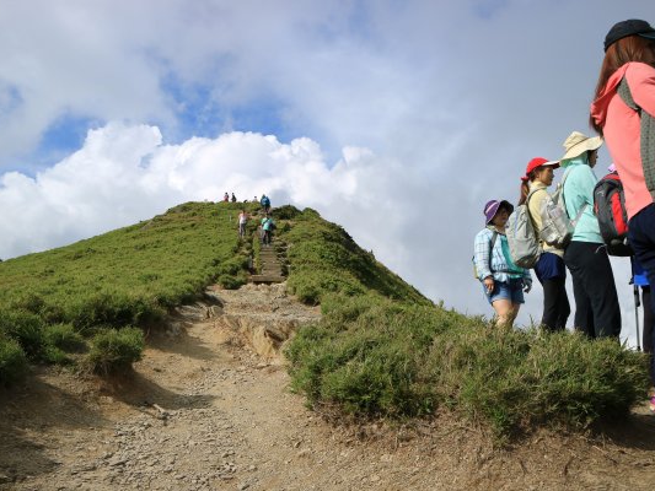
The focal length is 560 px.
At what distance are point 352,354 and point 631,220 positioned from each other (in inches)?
126

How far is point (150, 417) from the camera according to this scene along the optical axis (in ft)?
21.2

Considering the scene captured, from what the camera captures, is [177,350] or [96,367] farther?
[177,350]

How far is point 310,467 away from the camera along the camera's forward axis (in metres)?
4.78

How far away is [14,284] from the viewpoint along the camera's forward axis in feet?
75.5

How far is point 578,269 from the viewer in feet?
16.9

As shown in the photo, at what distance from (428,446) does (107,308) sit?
265 inches

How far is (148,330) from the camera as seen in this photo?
10.2 meters

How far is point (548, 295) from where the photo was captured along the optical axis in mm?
6055

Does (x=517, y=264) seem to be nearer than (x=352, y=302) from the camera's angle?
Yes

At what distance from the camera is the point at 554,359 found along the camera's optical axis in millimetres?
4549

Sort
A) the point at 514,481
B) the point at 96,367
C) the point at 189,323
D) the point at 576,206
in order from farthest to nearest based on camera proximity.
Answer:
the point at 189,323 → the point at 96,367 → the point at 576,206 → the point at 514,481

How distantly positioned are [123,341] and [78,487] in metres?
3.00

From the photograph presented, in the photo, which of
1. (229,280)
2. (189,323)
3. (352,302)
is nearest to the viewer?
(352,302)

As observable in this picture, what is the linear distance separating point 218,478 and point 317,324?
12.5 ft

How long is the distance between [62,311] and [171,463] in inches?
191

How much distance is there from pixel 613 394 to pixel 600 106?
85.9 inches

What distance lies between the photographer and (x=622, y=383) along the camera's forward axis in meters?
4.41

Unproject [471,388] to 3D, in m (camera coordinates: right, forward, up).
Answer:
(1.14, 4.41, -1.13)

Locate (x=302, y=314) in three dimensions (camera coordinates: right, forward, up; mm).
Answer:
(-688, 15544, -1941)

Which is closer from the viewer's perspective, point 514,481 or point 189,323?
point 514,481

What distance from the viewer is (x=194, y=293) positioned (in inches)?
589

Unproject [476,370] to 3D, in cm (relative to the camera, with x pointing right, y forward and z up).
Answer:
(125, 470, -105)
